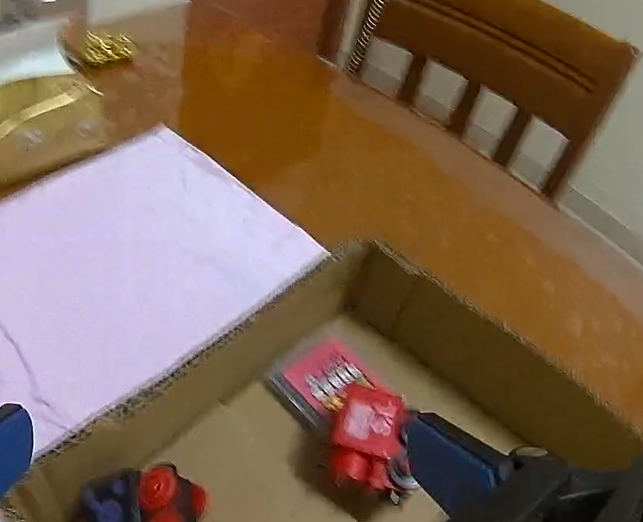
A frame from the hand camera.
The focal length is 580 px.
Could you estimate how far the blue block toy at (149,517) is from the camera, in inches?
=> From the viewpoint of this photo, the blue block toy at (149,517) is 8.4 inches away.
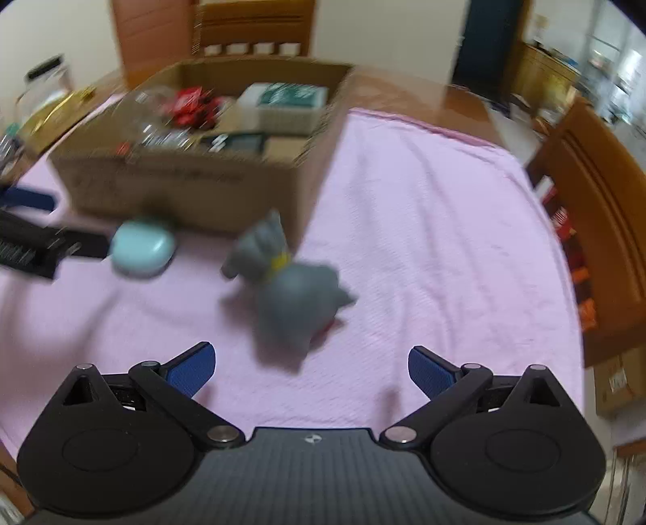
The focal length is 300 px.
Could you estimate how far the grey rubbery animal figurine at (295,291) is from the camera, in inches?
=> From the viewpoint of this photo, the grey rubbery animal figurine at (295,291) is 6.0 inches away.
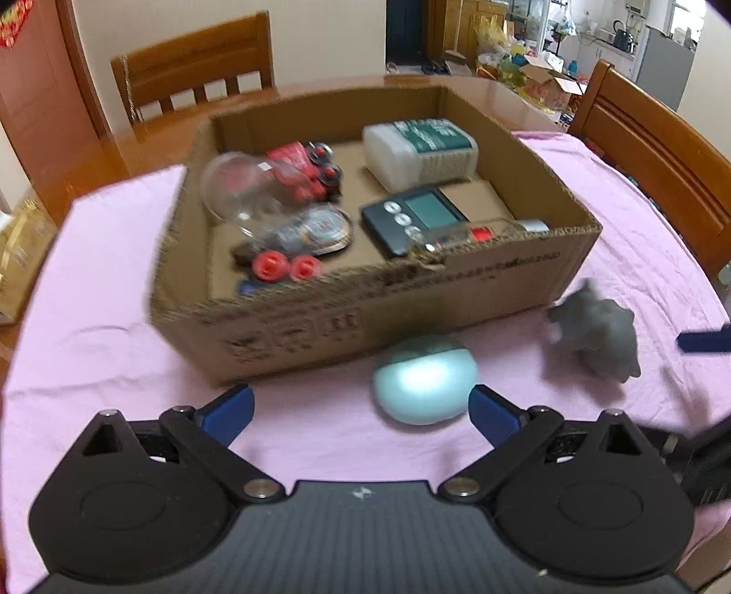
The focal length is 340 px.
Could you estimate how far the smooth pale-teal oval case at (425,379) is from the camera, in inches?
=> From the viewpoint of this photo, the smooth pale-teal oval case at (425,379) is 6.8 inches away.
